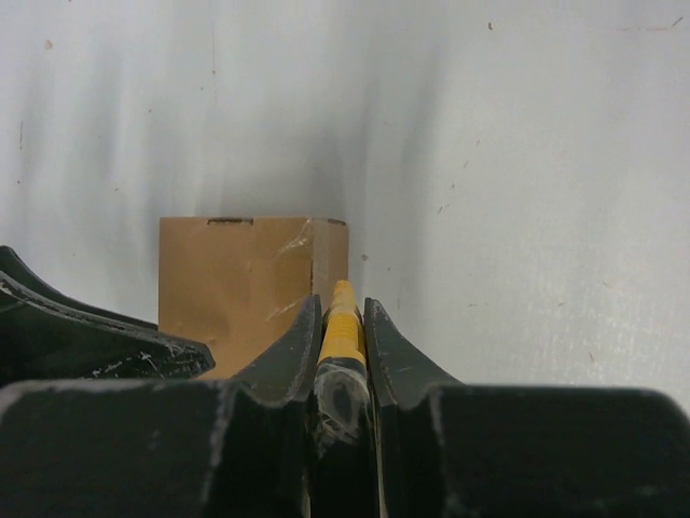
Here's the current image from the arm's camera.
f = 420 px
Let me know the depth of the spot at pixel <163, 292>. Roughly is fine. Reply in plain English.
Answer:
The estimated depth of the spot at pixel <163, 292> from the camera is 254 mm.
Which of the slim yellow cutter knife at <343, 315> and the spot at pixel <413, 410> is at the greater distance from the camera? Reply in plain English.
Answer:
Comparing how far the slim yellow cutter knife at <343, 315> and the spot at pixel <413, 410> are from the camera, the farther is the slim yellow cutter knife at <343, 315>.
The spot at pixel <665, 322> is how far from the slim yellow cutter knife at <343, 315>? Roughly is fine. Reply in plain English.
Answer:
The 3D distance between the slim yellow cutter knife at <343, 315> and the spot at pixel <665, 322> comes to 197 mm.
